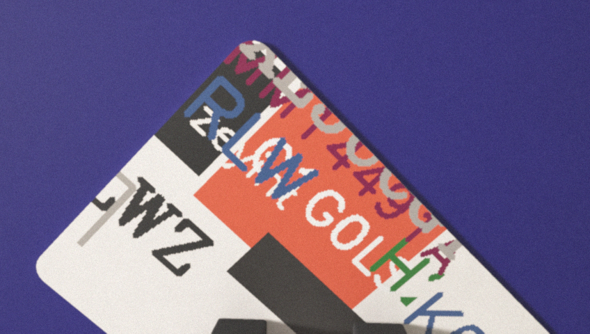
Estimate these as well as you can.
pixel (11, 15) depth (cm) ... 7.2
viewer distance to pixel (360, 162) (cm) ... 7.5
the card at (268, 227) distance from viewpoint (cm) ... 7.8
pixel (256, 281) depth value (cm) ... 8.1
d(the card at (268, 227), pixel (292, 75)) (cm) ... 2.4
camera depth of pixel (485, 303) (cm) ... 8.1
